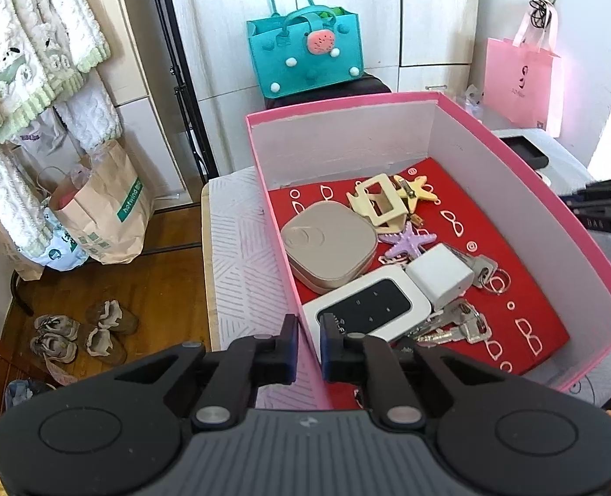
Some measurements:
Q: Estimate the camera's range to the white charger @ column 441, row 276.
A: 238 mm
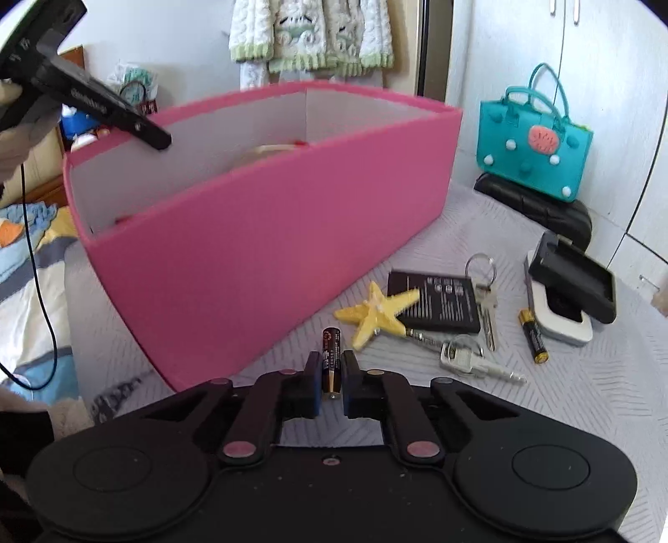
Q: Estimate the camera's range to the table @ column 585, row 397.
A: 146 mm
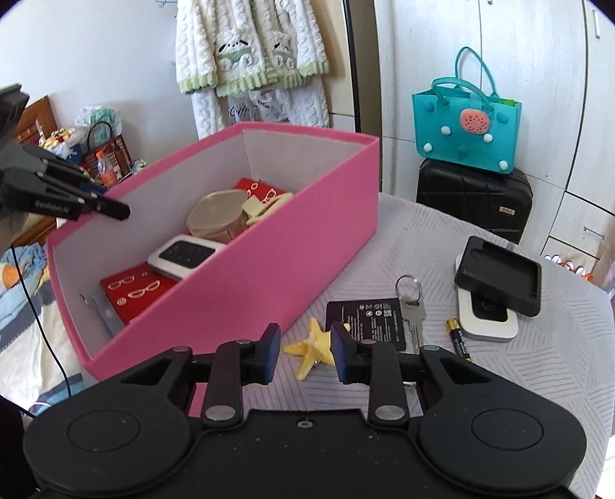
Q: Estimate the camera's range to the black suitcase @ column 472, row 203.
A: 687 mm
